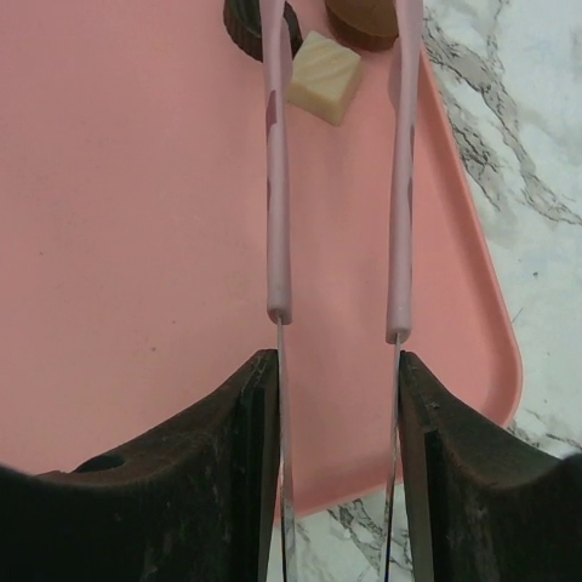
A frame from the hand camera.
Q1. In a 1x2 grid whose cells are indexed by decreasing x, which cell contains the pink tray at (53, 166), column 0 or column 1?
[a] column 0 [b] column 1
A1. b

Q2. If a crop mistakenly cut the part of the pink tray at (53, 166) out of the photo, which half was kept, left or right?
[a] right [b] left
A2. a

